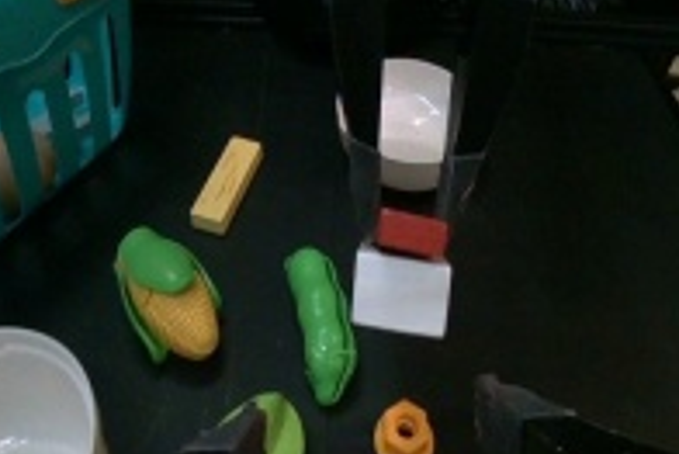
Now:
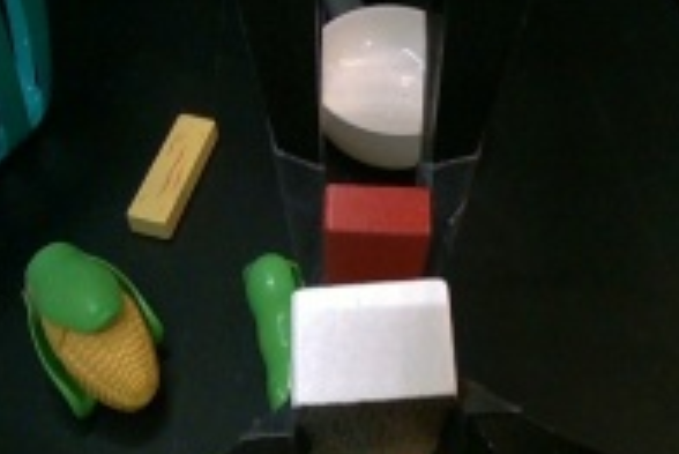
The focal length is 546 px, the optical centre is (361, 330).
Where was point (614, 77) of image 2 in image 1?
[593, 129]
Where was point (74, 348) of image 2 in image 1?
[156, 306]
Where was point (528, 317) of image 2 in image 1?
[511, 313]
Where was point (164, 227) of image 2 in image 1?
[220, 224]
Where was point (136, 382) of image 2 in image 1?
[203, 336]
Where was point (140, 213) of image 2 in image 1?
[200, 211]
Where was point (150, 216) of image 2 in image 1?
[209, 215]
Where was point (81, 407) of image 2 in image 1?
[158, 354]
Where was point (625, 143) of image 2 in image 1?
[599, 183]
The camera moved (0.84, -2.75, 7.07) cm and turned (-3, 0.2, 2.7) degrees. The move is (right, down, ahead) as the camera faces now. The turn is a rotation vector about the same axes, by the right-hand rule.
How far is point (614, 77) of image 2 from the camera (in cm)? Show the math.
In image 1: (593, 129)
Lens distortion: small, but non-square pixels can throw off triangulation
Depth by eye ≈ 40.9 cm
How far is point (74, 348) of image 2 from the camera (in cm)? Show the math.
In image 1: (156, 306)
Lens distortion: small
Corrected for the turn = (156, 306) rotated by (3, -0.2, -2.7) degrees = (152, 287)
Shift in x = 152 - 74 = 78 px
Pixels from centre = 152 - 361 = -209 px
Depth = (focal length · move right - pixels from centre · move ahead) / shift = (546 · 0.84 - (-209) · 7.07) / 78 = (458.64 - (-1477.63)) / 78 = 1936.27 / 78 = 24.8 cm
